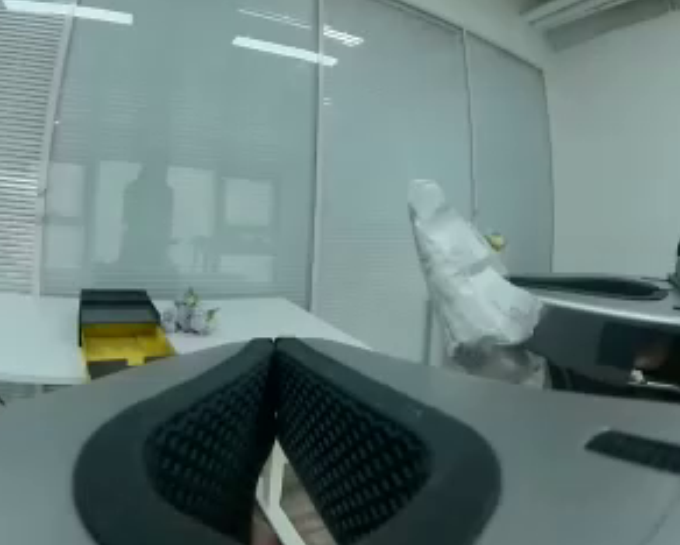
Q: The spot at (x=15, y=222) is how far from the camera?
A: 86.0 centimetres
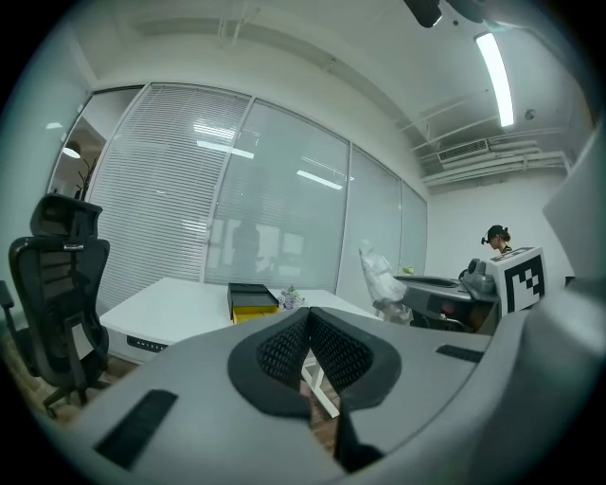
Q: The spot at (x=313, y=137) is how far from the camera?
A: 117.2 centimetres
